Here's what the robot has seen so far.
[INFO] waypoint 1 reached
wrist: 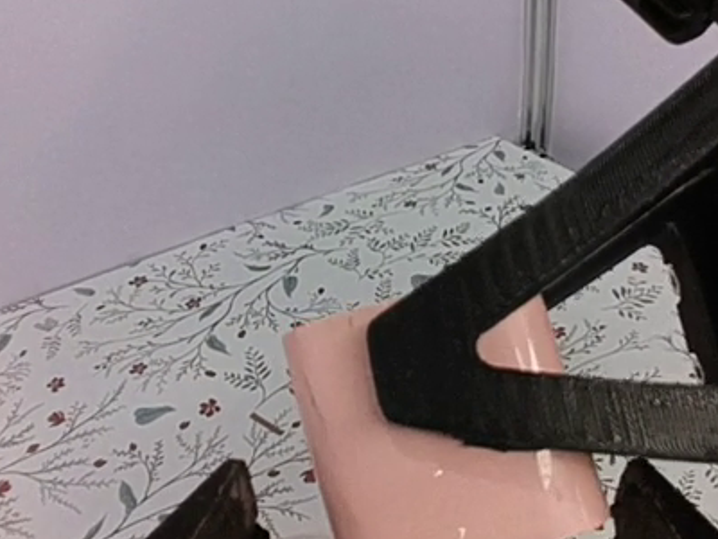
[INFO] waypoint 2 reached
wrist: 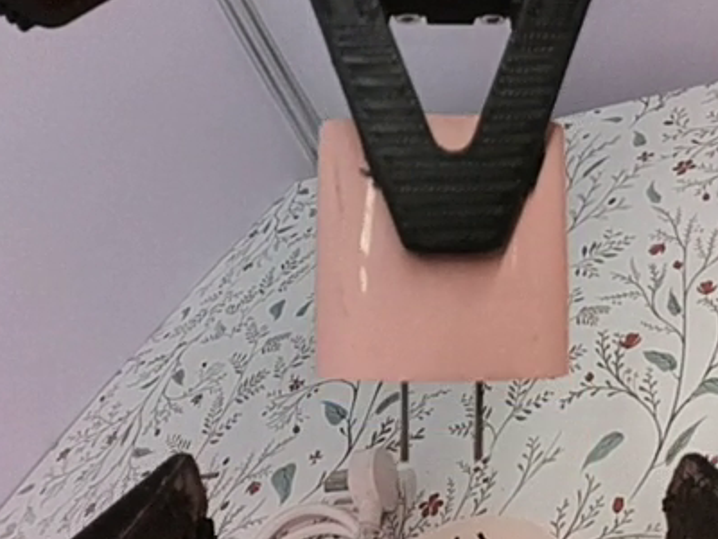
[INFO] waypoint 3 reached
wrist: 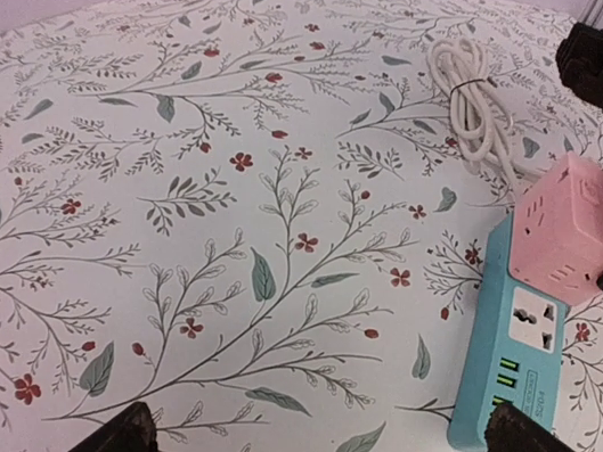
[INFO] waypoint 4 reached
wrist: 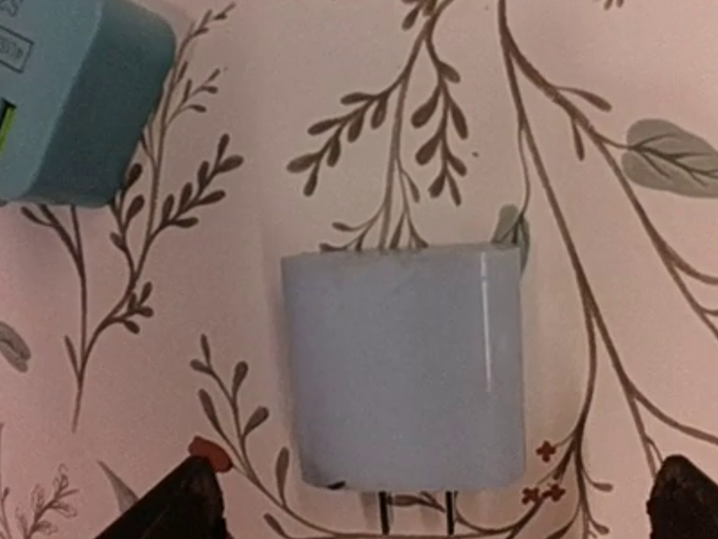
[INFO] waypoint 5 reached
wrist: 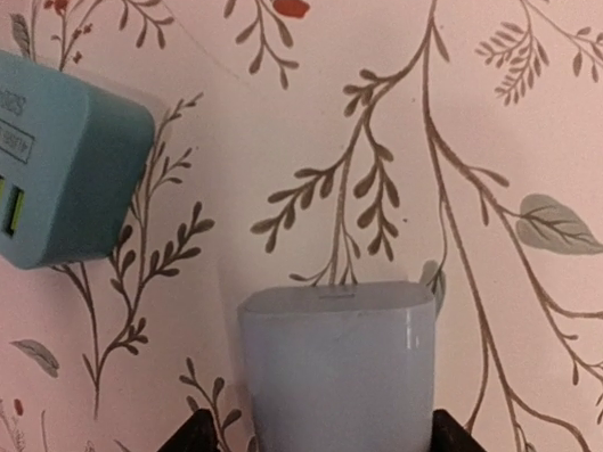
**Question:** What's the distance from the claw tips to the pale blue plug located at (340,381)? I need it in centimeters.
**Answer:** 3.0 centimeters

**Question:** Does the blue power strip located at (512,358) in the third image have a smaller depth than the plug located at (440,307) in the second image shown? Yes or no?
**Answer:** no

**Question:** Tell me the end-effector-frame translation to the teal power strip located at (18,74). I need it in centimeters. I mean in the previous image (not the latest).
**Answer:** 8.4 centimeters to the left; 6.3 centimeters up; 4.0 centimeters forward

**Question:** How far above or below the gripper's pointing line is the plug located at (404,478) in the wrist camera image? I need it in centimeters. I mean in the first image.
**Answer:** 1.5 centimeters up

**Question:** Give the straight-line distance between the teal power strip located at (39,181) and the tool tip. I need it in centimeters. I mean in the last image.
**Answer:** 9.4 centimeters

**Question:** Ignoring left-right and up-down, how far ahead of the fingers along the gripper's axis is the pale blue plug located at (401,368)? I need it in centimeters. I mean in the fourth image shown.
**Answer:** 1.4 centimeters

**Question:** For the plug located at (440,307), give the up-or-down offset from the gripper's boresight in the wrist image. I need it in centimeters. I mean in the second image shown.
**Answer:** 3.2 centimeters up

